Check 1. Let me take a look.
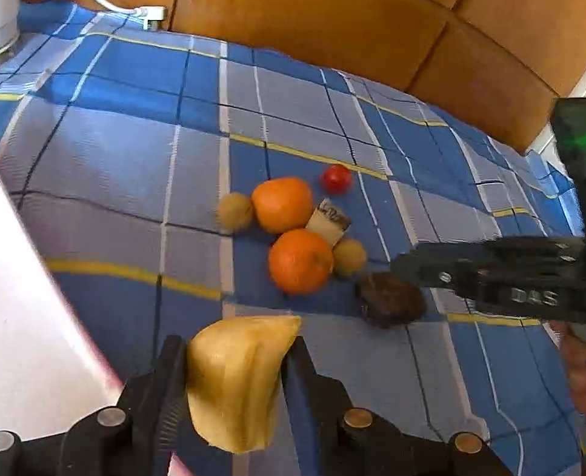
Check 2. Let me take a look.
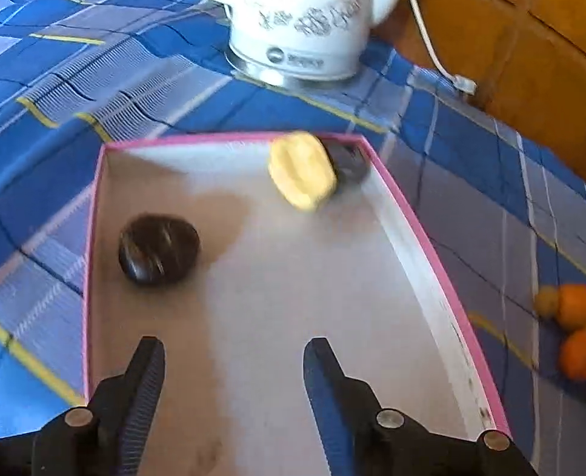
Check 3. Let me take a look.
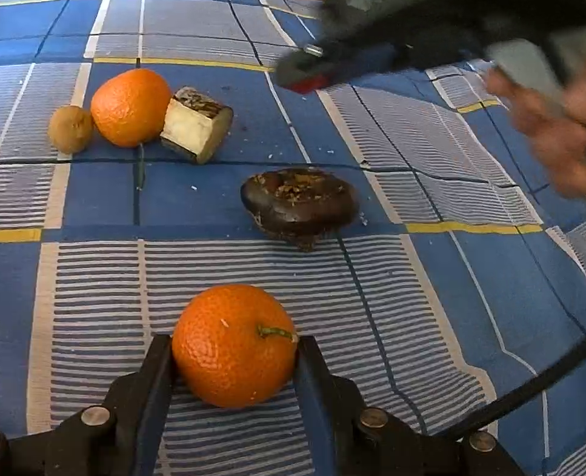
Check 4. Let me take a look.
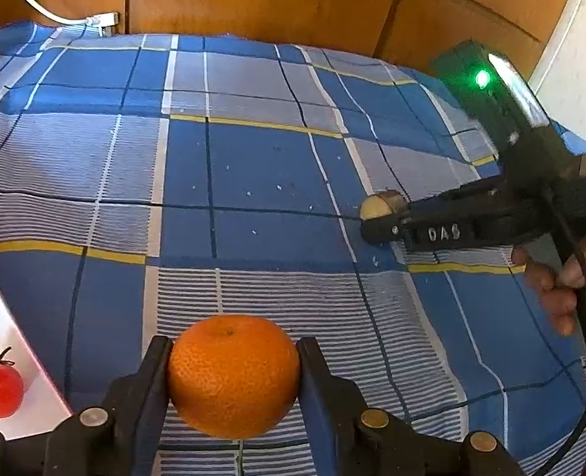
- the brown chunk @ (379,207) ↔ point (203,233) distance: 12.7 cm.
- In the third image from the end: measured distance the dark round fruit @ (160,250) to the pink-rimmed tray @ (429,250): 15.4 cm.
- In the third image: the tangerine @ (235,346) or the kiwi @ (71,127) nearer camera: The tangerine.
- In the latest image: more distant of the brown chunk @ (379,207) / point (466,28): Point (466,28).
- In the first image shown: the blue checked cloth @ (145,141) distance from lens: 26.2 cm.
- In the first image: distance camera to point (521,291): 14.2 cm.
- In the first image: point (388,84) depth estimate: 56.6 cm.
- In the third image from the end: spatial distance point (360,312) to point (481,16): 45.5 cm.
